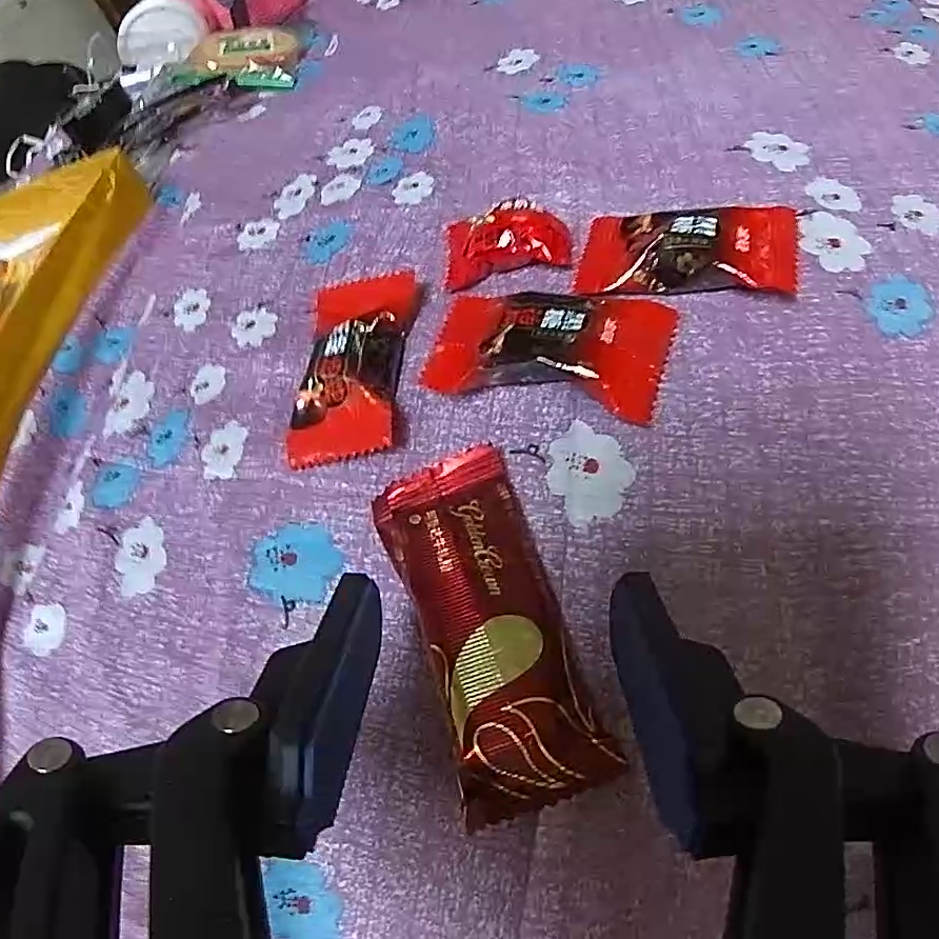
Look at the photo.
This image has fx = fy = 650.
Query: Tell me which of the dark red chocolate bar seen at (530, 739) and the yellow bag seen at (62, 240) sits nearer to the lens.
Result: the dark red chocolate bar
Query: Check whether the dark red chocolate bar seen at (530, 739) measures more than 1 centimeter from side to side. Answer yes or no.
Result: yes
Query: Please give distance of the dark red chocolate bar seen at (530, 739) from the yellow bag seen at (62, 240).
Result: roughly 29.2 centimeters
